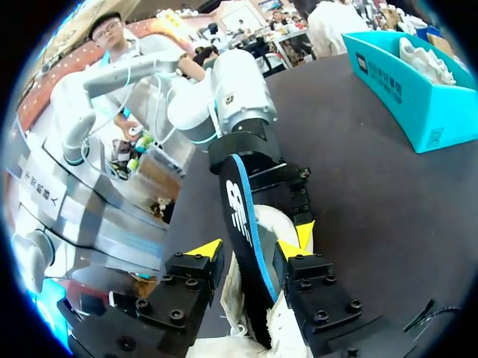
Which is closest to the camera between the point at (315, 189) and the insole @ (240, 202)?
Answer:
insole @ (240, 202)
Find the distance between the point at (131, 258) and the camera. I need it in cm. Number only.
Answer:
51.7
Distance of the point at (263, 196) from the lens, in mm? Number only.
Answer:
302
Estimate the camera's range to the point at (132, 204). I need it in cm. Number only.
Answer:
63.9
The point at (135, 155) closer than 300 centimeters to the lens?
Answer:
Yes.
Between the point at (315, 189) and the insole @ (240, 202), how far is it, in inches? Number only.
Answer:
6.6
